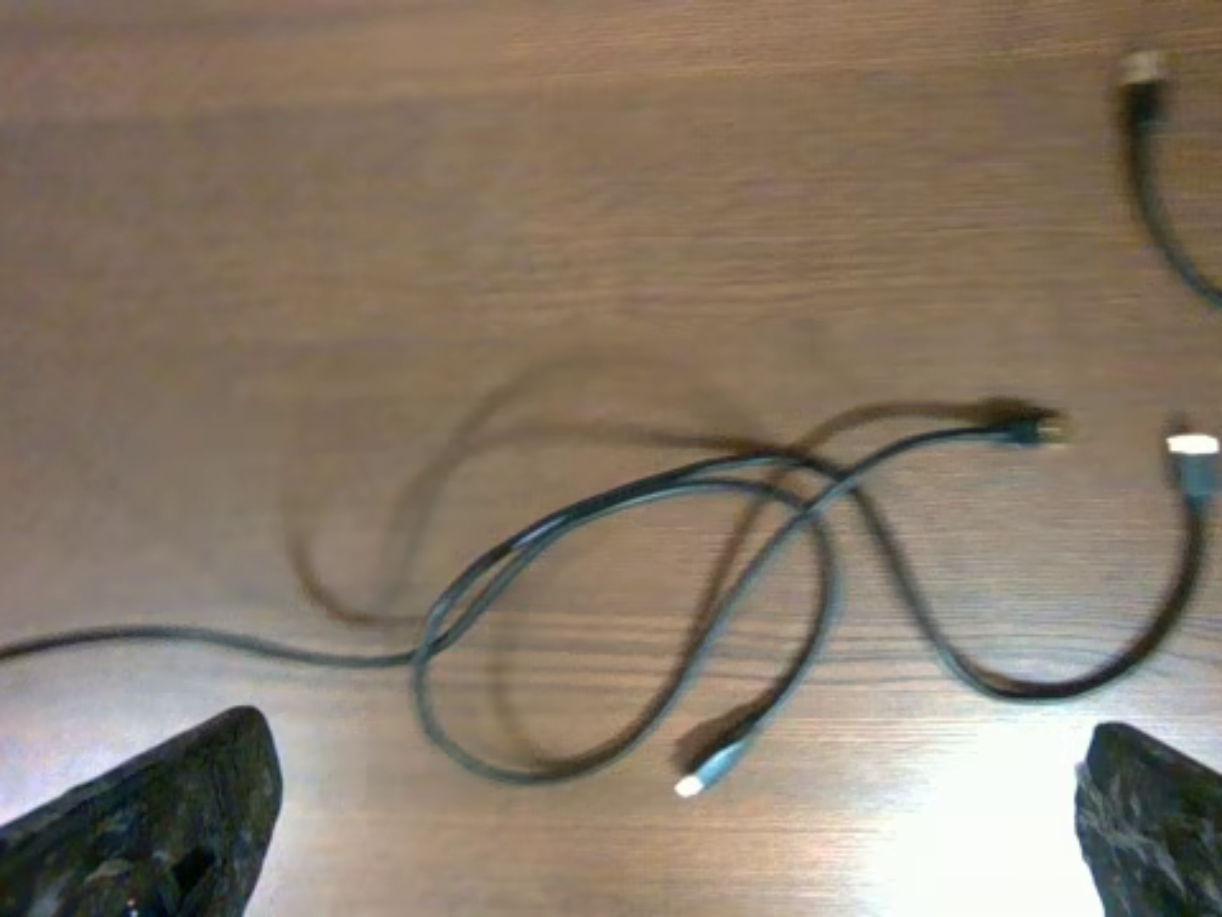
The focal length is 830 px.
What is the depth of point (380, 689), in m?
0.394
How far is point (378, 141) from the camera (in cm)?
37.9
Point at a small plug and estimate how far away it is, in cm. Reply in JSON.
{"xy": [1192, 447], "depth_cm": 36.5}
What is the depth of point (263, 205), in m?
0.383
